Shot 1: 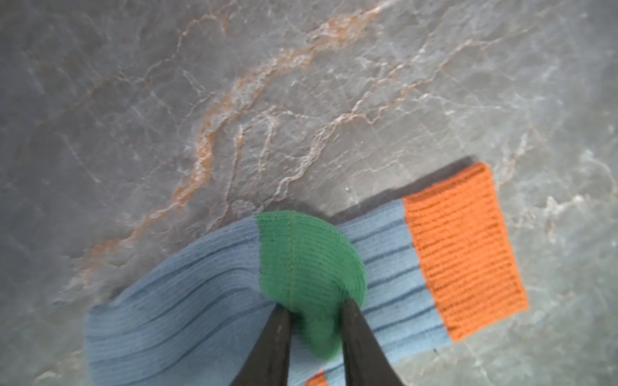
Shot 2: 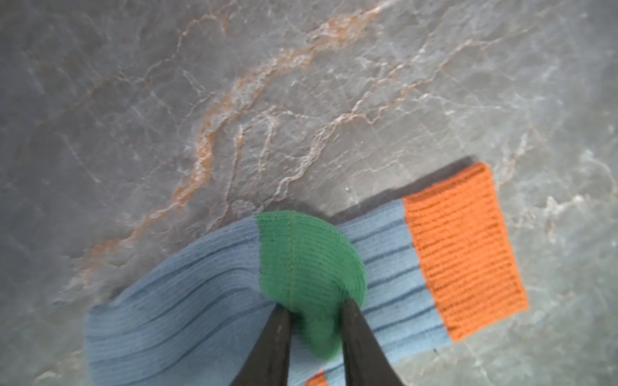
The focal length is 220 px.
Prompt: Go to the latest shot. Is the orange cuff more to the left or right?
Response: right

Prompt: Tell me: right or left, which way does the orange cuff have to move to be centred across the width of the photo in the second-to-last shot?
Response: left

